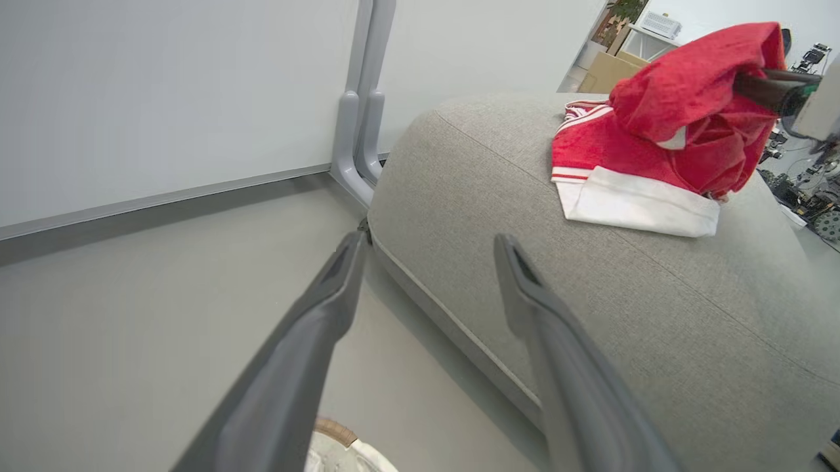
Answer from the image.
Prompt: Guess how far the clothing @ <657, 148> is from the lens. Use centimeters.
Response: Around 31.4 cm

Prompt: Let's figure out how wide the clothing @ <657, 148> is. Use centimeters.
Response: Around 21.8 cm

